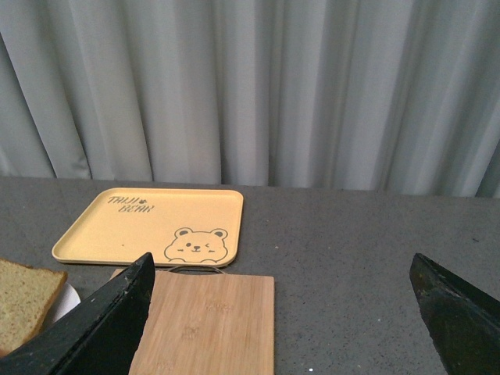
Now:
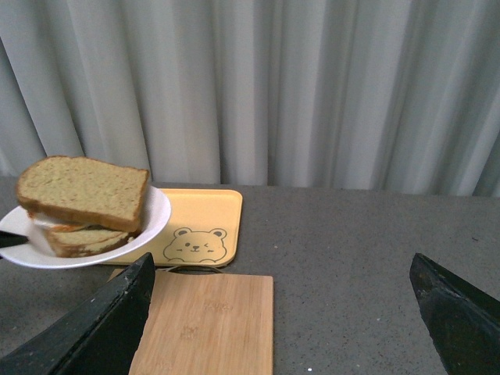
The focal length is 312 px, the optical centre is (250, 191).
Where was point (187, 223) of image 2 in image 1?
[187, 223]
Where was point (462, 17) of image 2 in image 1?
[464, 18]
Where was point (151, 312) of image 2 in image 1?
[152, 312]
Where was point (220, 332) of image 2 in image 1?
[221, 332]
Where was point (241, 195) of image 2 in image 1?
[241, 195]
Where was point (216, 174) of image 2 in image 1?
[216, 174]
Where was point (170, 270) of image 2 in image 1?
[171, 270]
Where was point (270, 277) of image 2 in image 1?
[271, 278]
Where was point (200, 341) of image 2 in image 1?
[201, 341]
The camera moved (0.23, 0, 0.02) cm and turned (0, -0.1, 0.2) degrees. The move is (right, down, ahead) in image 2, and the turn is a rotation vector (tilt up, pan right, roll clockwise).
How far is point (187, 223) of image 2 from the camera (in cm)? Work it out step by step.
Same point in image 1: (187, 223)
Lens distortion: small
Corrected for the turn = (187, 223) rotated by (0, 0.1, -0.2) degrees = (188, 223)
Disparity in x = 188 − 187 = 1 px, too small to triangulate
Depth by eye ≈ 59.1 cm
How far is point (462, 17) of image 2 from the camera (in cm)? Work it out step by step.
Same point in image 1: (464, 18)
Lens distortion: small
Corrected for the turn = (464, 18) rotated by (0, 0.1, -0.2) degrees = (464, 17)
Disparity in x = 464 − 462 = 2 px, too small to triangulate
Depth by eye ≈ 52.9 cm
